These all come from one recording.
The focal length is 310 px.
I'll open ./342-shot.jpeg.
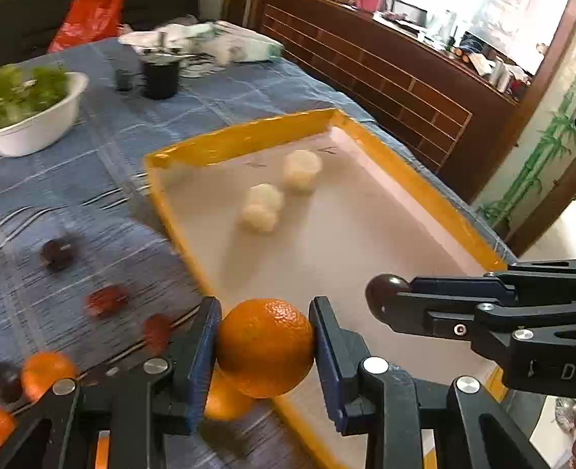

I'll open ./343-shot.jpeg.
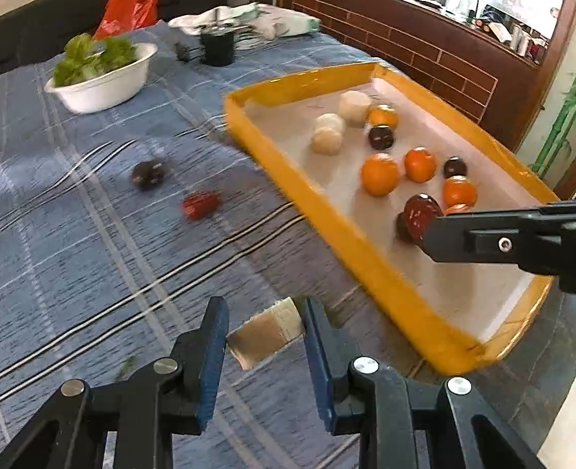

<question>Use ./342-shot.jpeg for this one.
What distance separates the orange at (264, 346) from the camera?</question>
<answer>around 9.6 centimetres</answer>
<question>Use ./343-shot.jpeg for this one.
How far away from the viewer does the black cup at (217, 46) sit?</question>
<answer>around 39.8 centimetres</answer>
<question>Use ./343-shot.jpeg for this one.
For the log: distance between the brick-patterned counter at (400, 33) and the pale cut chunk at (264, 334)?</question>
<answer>around 111.1 centimetres</answer>
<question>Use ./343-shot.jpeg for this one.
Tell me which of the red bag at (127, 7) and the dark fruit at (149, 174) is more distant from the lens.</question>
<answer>the red bag</answer>
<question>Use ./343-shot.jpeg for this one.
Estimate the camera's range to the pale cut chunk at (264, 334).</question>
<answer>around 10.8 centimetres</answer>
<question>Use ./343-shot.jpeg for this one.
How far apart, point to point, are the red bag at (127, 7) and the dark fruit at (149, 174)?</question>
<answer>around 97.4 centimetres</answer>
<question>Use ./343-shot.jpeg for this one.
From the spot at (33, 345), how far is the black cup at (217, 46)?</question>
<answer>around 44.1 centimetres</answer>
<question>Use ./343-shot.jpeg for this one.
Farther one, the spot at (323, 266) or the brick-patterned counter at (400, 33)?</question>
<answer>the brick-patterned counter at (400, 33)</answer>
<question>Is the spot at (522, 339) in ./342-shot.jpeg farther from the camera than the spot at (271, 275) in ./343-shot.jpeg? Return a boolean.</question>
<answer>false</answer>
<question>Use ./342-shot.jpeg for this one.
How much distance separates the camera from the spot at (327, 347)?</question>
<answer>around 9.2 centimetres</answer>
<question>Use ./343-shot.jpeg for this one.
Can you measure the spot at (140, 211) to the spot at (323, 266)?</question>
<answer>around 15.3 centimetres</answer>
